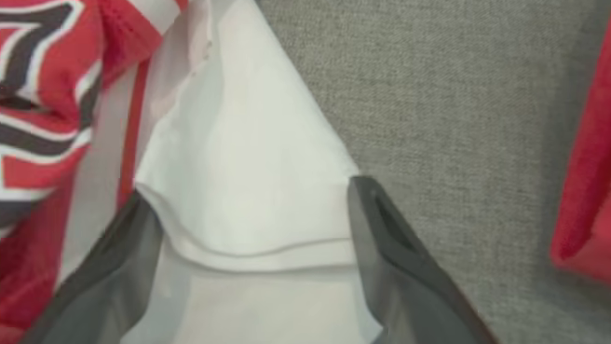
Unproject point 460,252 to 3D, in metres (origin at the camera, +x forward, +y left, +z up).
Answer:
(0.105, -0.033, -0.017)

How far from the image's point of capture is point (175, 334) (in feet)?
0.310

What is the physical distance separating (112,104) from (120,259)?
5.1cm

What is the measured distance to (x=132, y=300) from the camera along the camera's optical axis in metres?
0.080

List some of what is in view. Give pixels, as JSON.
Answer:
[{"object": "white sleeve", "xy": [249, 212]}]

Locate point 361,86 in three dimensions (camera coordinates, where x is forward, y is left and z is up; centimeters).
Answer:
(12.6, -1.5, 2.3)

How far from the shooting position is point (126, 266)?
7.7 cm

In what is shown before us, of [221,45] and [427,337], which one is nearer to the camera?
[427,337]

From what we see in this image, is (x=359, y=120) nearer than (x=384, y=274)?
No

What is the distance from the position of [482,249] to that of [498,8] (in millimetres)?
72

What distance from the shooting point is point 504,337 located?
99mm

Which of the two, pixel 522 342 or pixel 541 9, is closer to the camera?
pixel 522 342

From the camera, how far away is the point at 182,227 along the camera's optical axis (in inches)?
3.95

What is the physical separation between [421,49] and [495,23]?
23mm

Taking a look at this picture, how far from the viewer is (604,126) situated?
0.104 meters

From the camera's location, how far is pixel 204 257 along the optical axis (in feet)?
0.328

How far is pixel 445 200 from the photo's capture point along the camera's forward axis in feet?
0.362

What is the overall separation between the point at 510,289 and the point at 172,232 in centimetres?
7.2
